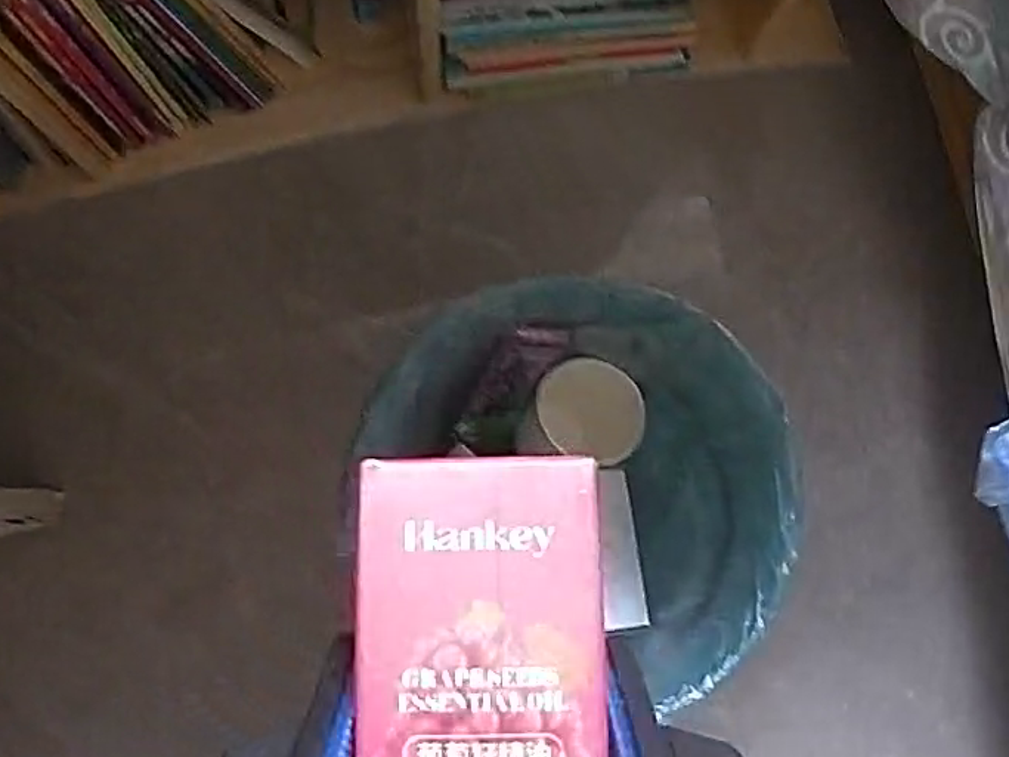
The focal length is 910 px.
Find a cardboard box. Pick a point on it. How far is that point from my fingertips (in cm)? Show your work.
Where the fingertips would meet: at (480, 698), depth ≈ 13.1 cm
Cardboard box: at (482, 666), depth ≈ 9.8 cm
Forward = object depth - fingertip depth = 9.8 - 13.1 = -3.3 cm
Right of the fingertips ≈ 0.0 cm
Down from the fingertips ≈ -1.2 cm
Total distance = √(forward² + right² + down²) = √((-3.3)² + 0.0² + (-1.2)²) = 3.5 cm
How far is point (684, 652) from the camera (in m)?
0.52
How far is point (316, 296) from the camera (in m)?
0.74
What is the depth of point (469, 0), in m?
0.60
